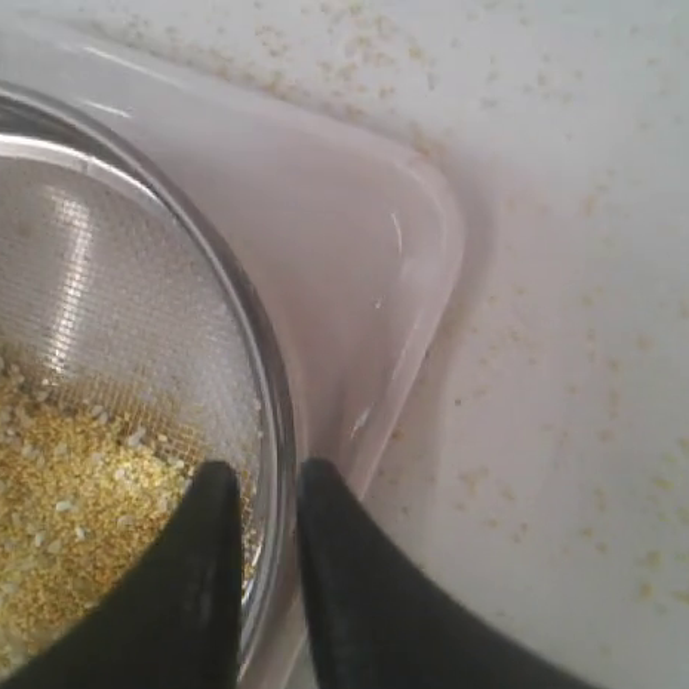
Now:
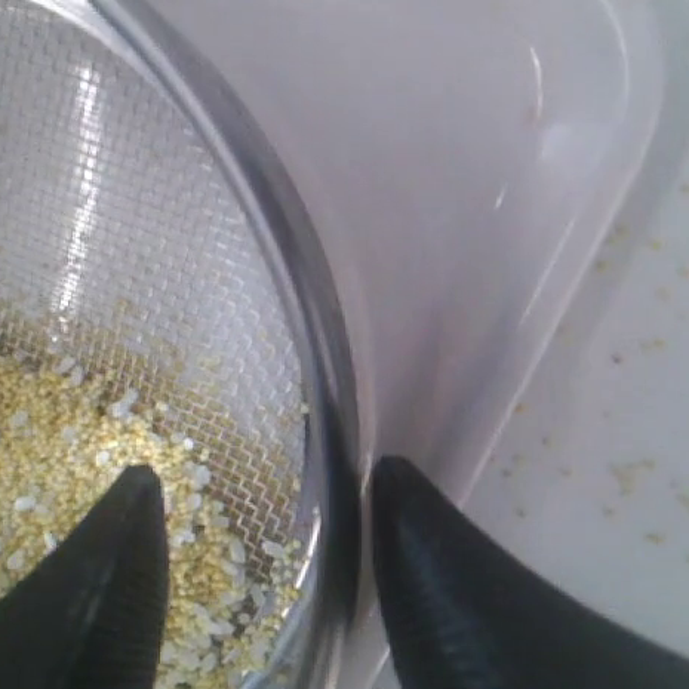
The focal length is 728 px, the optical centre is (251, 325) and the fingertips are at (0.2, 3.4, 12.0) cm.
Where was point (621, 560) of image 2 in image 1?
[472, 541]
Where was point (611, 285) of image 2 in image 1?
[451, 355]
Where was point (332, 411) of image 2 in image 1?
[276, 430]
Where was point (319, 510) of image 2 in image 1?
[270, 505]
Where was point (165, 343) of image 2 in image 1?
[167, 393]
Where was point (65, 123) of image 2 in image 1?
[110, 252]
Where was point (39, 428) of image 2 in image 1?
[75, 455]
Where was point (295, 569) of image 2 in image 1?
[251, 546]
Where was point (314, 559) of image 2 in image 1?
[264, 539]
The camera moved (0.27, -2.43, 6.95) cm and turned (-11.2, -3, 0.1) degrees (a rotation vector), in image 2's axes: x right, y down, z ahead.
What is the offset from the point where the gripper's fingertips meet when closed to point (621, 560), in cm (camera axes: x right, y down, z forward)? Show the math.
Match in image 1: (472, 541)
Lens distortion: small
With the camera's turn undone = (472, 541) rotated by (11.2, 3, -0.1) degrees = (505, 395)
Parallax in y = 395 - 560 = -165 px
Pixels from centre = 395 - 325 = 70 px
Depth = (focal length · move down - pixels from centre · move ahead) / parallax = (728 · (-2.43) - 70 · 6.95) / (-165) = (-1769.04 - 486.5) / (-165) = -2255.54 / (-165) = 13.7 cm
Right of the camera = (x - centre x) · depth / focal length = (621 - 251) · 13.7 / 728 = 7.0 cm
Down from the camera = (y - centre y) · depth / focal length = (560 - 325) · 13.7 / 728 = 4.4 cm
From the fingertips = (right, down, depth) - fingertips = (7.0, 4.4, 13.7) - (0.2, 3.4, 12.0) = (6.8, 1.0, 1.7) cm
Between the fingers? no
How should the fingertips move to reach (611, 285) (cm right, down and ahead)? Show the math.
Match in image 1: (451, 355)
Lens distortion: small
With the camera's turn undone = (451, 355) rotated by (11.2, 3, -0.1) degrees = (495, 211)
Parallax in x = 495 - 611 = -116 px
Pixels from centre = 495 - 251 = 244 px
Depth = (focal length · move right - pixels from centre · move ahead) / parallax = (728 · 0.27 - 244 · 6.95) / (-116) = (196.56 - 1695.8) / (-116) = -1499.24 / (-116) = 12.9 cm
Right of the camera = (x - centre x) · depth / focal length = (611 - 251) · 12.9 / 728 = 6.4 cm
Down from the camera = (y - centre y) · depth / focal length = (285 - 325) · 12.9 / 728 = -0.7 cm
From the fingertips = (right, down, depth) - fingertips = (6.4, -0.7, 12.9) - (0.2, 3.4, 12.0) = (6.2, -4.1, 0.9) cm
Between the fingers? no
